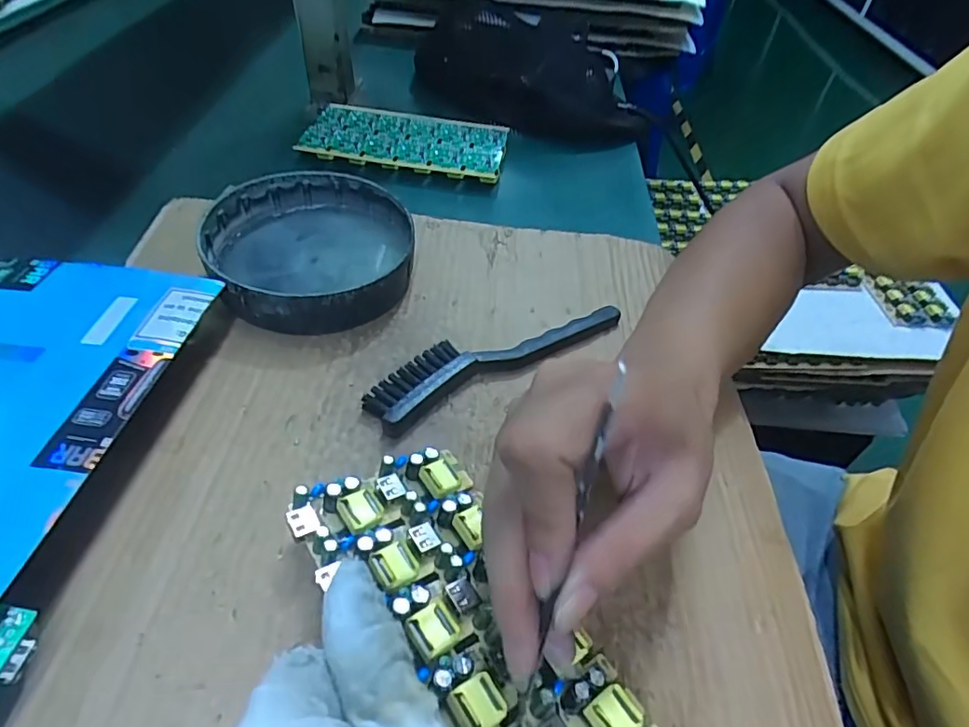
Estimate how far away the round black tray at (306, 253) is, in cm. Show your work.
Edge pixels: (197, 253), (414, 253)
Physical span across the view ≈ 14.5 cm
Span in pixels = 414 - 197 = 217 px
Focal length ≈ 540 px
Distance = focal length · physical span / span in pixels = 540 · 14.5 / 217 = 36.1 cm
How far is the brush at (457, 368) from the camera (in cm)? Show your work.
Edge pixels: (381, 425), (614, 306)
Physical span across the view ≈ 16.0 cm
Span in pixels = √((614 - 381)² + (425 - 306)²) = 262 px
Distance = focal length · physical span / span in pixels = 540 · 16.0 / 262 = 33.0 cm
